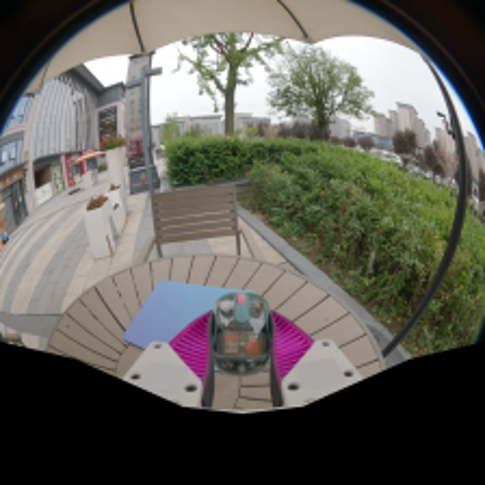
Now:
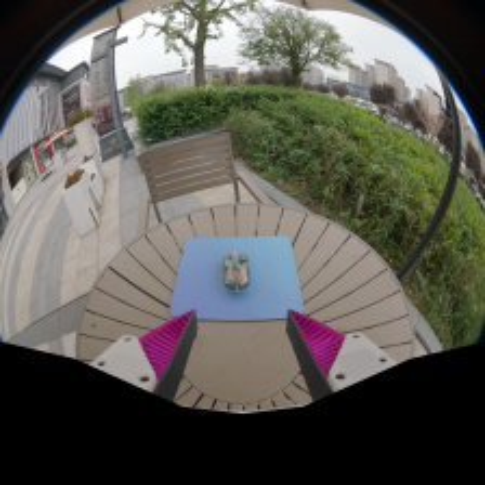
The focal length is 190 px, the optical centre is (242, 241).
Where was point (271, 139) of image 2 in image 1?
[289, 194]
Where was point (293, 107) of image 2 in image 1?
[314, 161]
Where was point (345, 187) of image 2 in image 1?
[358, 244]
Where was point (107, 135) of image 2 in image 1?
[137, 169]
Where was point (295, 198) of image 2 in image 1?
[307, 255]
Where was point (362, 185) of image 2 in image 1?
[374, 240]
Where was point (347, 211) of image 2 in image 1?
[358, 269]
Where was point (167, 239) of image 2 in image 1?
[146, 276]
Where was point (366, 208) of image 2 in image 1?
[377, 266]
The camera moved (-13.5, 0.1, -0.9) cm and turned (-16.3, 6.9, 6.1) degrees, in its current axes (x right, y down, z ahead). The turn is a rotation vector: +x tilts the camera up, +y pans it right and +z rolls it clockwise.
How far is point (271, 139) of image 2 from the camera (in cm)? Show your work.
Match in image 1: (289, 194)
Lens distortion: too large to triangulate
Estimated depth ≈ 206.8 cm
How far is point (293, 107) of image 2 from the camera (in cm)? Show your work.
Match in image 1: (314, 161)
Lens distortion: too large to triangulate
Estimated depth ≈ 230.5 cm
